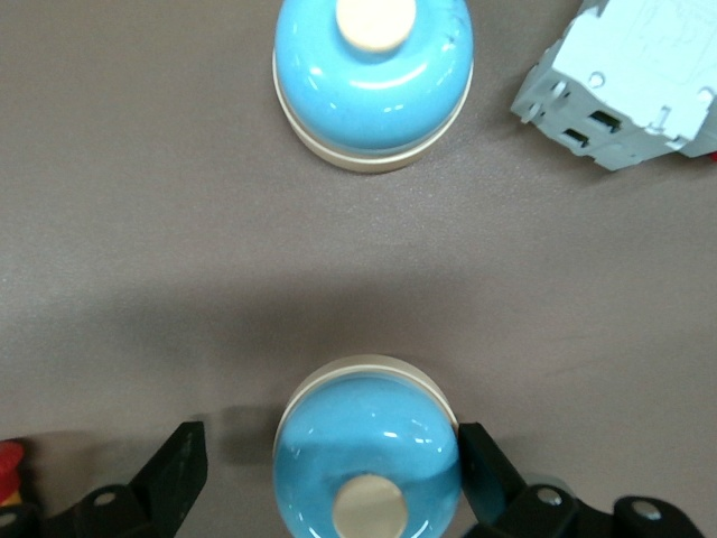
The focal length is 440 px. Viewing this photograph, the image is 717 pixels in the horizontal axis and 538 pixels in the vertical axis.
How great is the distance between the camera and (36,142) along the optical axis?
149 millimetres

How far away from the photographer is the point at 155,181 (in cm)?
14.9

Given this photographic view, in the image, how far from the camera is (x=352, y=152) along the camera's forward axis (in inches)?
5.18

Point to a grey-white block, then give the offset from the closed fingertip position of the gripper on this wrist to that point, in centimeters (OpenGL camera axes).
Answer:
(622, 101), offset (7.9, 10.4, 5.2)

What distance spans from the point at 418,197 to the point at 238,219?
0.063m

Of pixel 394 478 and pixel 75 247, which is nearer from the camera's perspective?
pixel 394 478

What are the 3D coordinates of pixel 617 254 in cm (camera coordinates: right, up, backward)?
(8.9, 0.5, -14.9)

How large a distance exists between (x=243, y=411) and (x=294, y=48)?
0.385ft

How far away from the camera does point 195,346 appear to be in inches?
5.95

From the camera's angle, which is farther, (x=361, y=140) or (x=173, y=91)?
(x=173, y=91)

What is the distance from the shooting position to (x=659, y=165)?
14.7 cm

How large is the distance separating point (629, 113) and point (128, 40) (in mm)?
159

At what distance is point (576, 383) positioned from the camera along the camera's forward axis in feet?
0.495

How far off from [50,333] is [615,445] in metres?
0.203

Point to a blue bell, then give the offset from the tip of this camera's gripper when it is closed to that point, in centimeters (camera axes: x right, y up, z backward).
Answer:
(369, 450), offset (1.3, 0.9, 4.3)

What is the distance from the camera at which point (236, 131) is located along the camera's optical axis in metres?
0.149

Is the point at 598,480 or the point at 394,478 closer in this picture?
the point at 394,478

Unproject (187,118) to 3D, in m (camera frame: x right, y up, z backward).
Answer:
(-0.060, 0.053, -0.149)

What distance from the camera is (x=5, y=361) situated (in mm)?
152
